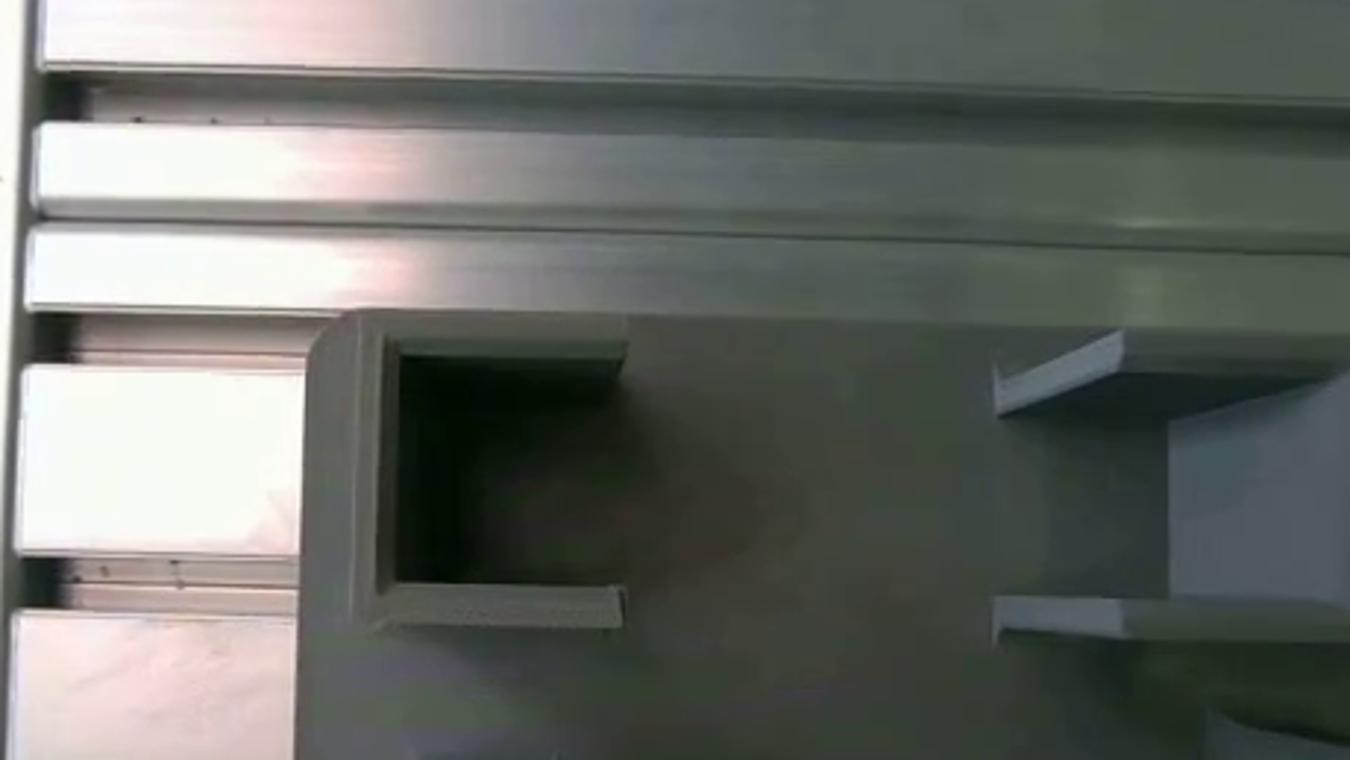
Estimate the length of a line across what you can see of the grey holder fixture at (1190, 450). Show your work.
Real size: about 3.7 cm
Opposite edges: (1190, 341), (1190, 638)
Apparent size = 638 - 341 = 297 px
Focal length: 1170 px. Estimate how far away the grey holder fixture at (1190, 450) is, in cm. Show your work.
Depth = focal length * real size / apparent size = 1170 * 3.7 / 297 = 14.6 cm
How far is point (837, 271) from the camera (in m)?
0.189
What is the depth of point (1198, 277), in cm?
18.9
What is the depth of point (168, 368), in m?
0.190
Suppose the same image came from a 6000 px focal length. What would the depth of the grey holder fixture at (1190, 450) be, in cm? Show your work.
Depth = focal length * real size / apparent size = 6000 * 3.7 / 297 = 74.7 cm
